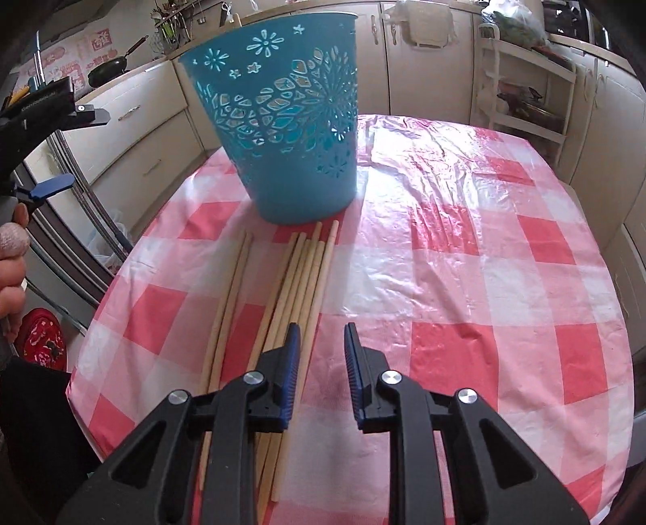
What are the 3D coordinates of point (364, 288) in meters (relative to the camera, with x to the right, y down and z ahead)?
(0.027, 0.012, 0.157)

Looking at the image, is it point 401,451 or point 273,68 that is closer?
point 401,451

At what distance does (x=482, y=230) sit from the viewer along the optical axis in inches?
6.74

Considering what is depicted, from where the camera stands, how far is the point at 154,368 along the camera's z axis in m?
0.136

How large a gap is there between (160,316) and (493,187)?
0.331 meters

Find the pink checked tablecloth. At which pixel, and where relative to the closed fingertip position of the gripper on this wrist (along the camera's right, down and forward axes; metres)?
(464, 282), offset (0.094, -0.028, 0.018)

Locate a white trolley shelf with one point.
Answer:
[531,126]

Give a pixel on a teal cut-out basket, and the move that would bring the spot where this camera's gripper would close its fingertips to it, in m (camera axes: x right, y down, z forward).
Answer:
(282,121), offset (-0.025, -0.124, -0.003)

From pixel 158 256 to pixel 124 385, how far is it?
13.0cm

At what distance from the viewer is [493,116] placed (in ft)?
1.899

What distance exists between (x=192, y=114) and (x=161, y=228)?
1.327 m

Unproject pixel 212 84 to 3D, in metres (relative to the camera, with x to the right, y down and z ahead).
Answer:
(-0.064, -0.108, 0.103)

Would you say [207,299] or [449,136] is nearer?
[207,299]

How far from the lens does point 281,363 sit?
0.090m

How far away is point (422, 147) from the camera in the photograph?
0.259 meters

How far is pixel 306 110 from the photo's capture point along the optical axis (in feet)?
0.405

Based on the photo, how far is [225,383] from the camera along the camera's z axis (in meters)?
0.129

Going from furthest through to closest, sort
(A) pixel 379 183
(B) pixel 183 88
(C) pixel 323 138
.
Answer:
(B) pixel 183 88 → (A) pixel 379 183 → (C) pixel 323 138

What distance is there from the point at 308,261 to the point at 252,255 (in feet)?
0.158

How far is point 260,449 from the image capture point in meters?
0.101
